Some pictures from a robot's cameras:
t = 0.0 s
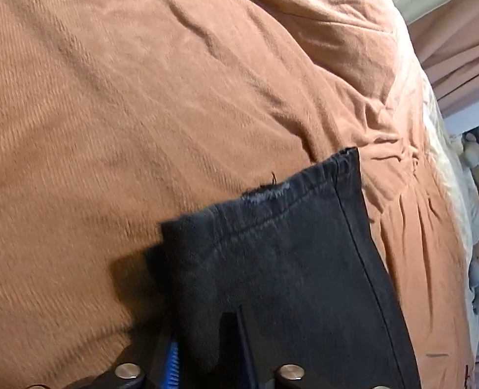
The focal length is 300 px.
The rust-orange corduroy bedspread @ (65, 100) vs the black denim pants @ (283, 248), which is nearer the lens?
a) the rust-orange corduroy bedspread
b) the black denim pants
a)
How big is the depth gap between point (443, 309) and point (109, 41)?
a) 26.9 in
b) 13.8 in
b)
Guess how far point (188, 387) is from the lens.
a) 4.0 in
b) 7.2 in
a)
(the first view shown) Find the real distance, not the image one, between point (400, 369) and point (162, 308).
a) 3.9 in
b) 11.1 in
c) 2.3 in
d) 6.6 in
b)
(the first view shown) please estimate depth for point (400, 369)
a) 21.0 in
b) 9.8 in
b)
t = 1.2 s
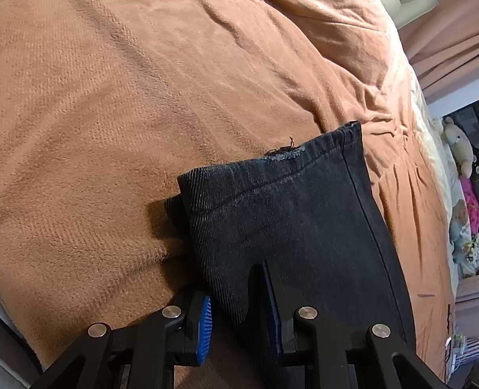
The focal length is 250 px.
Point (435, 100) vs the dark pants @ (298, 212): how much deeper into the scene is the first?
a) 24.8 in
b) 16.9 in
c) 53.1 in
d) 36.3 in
d)
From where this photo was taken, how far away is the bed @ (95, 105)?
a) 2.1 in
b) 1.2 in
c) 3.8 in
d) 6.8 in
c)
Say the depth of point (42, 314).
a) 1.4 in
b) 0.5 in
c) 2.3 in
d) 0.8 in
c)
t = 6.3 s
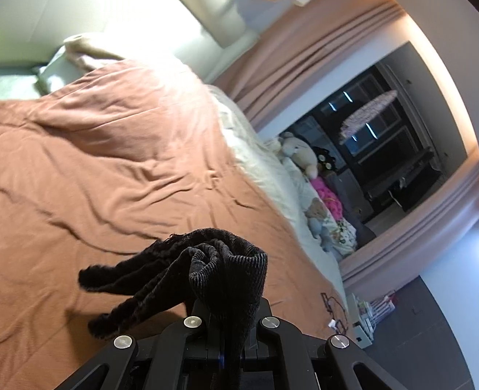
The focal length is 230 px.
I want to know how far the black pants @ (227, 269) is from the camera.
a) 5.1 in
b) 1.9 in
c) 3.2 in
c)
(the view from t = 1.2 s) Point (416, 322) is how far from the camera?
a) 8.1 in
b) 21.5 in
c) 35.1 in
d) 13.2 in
d)
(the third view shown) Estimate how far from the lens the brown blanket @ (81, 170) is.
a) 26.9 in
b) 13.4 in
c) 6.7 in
b)
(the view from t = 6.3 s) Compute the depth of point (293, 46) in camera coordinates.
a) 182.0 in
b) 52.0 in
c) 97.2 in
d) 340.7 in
b)
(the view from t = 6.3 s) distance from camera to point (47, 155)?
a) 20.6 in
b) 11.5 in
b)
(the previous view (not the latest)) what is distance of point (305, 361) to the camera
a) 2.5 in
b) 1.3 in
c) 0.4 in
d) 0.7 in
a)
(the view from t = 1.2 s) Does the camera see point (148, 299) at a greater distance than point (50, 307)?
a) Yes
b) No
a)
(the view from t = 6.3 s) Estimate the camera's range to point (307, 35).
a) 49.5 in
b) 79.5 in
a)
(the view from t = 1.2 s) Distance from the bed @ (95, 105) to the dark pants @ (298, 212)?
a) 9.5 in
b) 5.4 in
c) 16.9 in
b)
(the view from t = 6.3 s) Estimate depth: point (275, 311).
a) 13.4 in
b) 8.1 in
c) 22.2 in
c)
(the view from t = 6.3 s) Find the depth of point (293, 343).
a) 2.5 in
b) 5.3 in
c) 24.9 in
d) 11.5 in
a)
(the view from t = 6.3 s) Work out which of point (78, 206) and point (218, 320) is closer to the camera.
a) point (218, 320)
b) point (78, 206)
a)
